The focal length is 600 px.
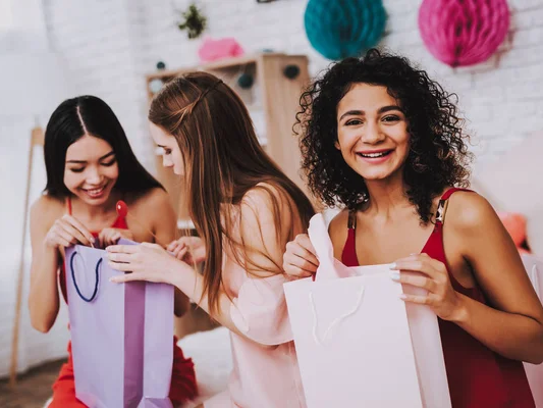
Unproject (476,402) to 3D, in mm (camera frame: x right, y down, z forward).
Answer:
(391, 379, 1150)

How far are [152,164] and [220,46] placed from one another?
1.04 metres

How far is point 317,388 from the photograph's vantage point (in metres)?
1.02

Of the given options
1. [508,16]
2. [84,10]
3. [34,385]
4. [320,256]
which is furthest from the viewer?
[84,10]

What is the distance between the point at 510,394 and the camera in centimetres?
116

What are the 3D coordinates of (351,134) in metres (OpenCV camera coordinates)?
(0.16, -0.14, 1.21)

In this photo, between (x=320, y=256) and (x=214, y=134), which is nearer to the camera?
(x=320, y=256)

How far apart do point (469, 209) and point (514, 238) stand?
1233mm

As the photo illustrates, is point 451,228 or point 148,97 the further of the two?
point 148,97

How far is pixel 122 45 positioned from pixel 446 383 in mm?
3602

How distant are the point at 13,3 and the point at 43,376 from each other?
2.27 metres

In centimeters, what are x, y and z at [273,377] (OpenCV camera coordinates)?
(0, 39, 135)

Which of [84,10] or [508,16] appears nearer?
[508,16]

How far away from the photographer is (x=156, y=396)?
1385 millimetres

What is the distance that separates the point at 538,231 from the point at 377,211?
120 cm

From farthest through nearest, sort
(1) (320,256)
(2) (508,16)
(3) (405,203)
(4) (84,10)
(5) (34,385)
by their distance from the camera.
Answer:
1. (4) (84,10)
2. (5) (34,385)
3. (2) (508,16)
4. (3) (405,203)
5. (1) (320,256)

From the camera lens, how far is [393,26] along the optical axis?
2987mm

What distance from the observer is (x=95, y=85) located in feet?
13.9

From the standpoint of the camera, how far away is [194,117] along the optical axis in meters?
1.39

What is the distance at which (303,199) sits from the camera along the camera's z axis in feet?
4.60

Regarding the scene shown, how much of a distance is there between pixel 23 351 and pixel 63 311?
14.5 inches

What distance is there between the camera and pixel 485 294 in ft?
3.87

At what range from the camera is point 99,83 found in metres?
4.20
